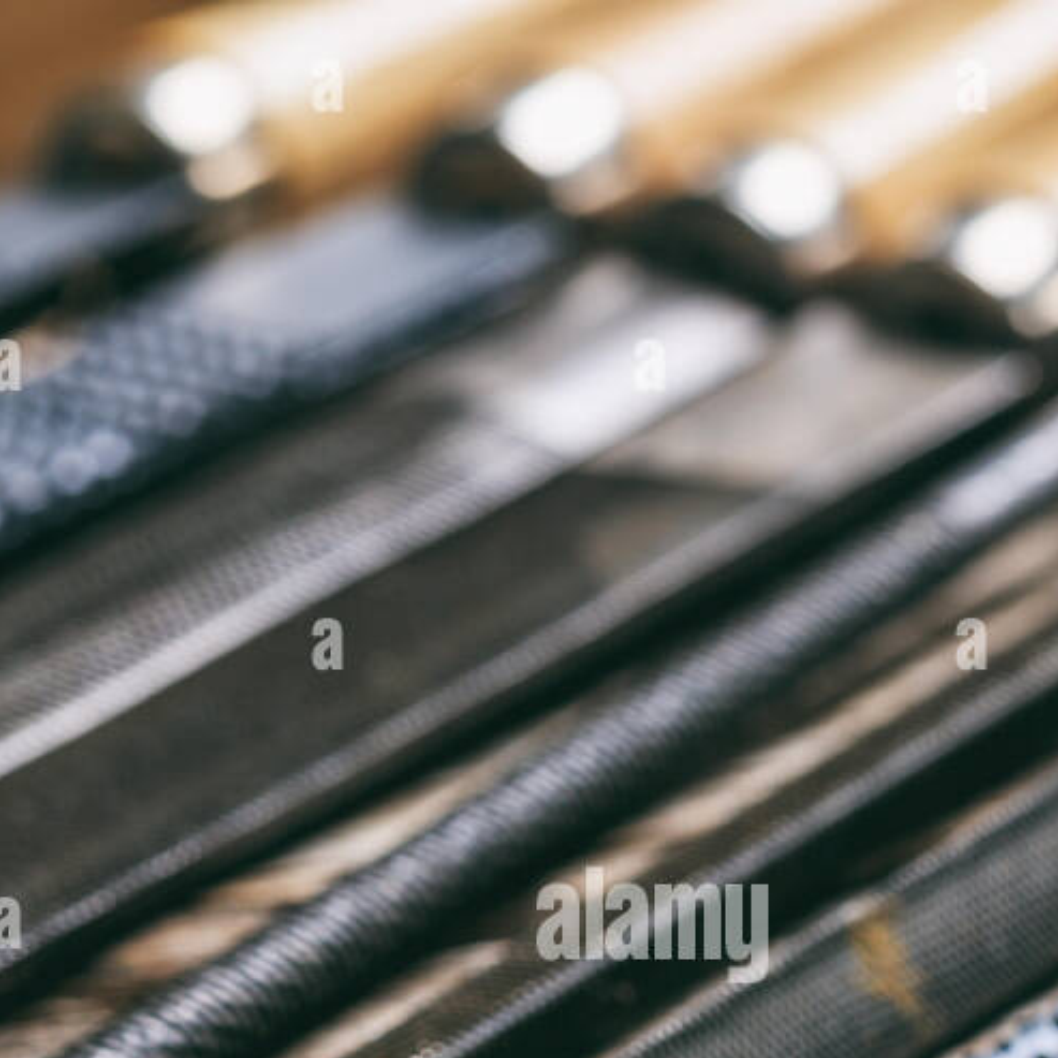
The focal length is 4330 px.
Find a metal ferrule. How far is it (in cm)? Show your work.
Location: (174, 129)
Opposite edges: (63, 127), (262, 131)
Size in the image = √((262 - 63)² + (131 - 127)²) = 199 px
Actual size ≈ 1.6 cm
Depth = focal length × actual size / size in the image = 4330 × 1.6 / 199 = 34.8 cm
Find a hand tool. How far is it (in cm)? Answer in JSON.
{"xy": [874, 977], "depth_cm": 26.0}
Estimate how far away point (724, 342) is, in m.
0.321
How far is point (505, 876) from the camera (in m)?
0.275
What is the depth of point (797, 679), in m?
0.293
